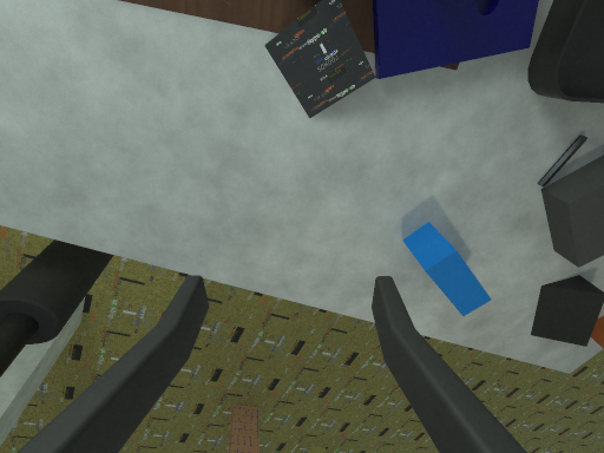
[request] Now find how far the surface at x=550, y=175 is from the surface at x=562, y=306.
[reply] 0.271 m
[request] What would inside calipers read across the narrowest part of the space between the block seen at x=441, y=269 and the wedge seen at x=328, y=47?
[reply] 0.212 m
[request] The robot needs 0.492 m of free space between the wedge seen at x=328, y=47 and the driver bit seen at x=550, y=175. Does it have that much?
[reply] No
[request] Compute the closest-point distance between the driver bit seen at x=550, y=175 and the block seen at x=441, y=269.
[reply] 0.141 m
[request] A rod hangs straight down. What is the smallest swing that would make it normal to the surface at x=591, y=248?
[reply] 0 degrees
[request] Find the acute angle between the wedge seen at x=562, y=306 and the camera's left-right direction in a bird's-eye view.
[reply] 75 degrees
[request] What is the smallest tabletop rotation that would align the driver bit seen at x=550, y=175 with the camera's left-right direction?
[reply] 64 degrees
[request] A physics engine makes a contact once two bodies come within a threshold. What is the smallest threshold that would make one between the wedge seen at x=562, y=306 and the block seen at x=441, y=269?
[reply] 0.168 m
